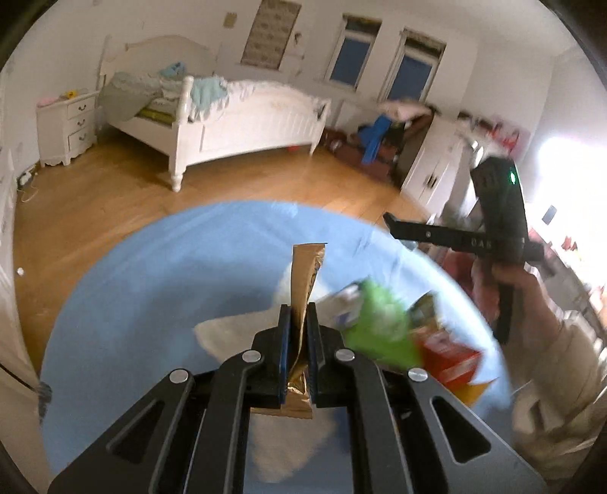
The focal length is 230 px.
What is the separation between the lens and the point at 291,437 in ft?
0.450

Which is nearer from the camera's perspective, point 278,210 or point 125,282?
point 125,282

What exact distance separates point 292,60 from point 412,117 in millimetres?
2345

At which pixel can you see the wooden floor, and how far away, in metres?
(114,201), 1.077 metres

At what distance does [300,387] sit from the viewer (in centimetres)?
10.6

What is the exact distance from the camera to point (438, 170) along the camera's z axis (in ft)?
6.871

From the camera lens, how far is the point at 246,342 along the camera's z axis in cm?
18.7

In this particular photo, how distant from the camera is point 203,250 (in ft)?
0.791

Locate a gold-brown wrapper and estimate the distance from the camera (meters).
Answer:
[305, 281], 0.123 meters

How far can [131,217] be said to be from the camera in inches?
40.85

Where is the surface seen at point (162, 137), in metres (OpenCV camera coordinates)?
(-0.857, -0.734, 1.159)

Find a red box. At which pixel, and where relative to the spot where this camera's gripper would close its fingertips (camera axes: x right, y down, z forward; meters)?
(452, 357), offset (0.131, 0.053, 0.022)

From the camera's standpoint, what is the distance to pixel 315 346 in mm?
85

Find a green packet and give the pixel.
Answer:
[379,323]

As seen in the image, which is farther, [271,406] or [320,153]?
[320,153]

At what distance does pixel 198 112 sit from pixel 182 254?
123.6cm

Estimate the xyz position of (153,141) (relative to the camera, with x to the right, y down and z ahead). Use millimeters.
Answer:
(-977, -760, 1229)

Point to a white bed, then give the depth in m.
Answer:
(235, 118), 1.361 m

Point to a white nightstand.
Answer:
(66, 125)

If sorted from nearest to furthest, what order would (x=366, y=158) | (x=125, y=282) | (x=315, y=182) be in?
(x=125, y=282) < (x=315, y=182) < (x=366, y=158)

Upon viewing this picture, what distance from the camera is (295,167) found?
216.4cm

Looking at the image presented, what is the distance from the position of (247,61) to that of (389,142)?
2.779m

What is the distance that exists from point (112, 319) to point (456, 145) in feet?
8.813
